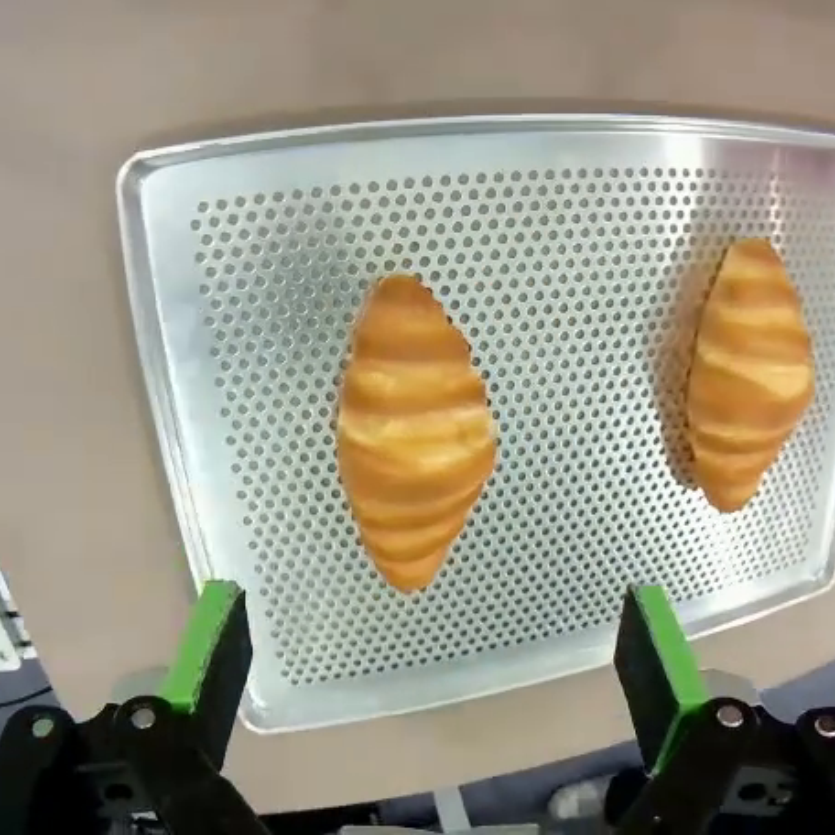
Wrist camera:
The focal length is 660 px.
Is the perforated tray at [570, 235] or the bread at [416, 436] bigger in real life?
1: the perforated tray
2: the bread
1
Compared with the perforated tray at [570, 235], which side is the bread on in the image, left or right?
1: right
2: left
2
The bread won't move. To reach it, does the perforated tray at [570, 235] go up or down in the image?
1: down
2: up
1
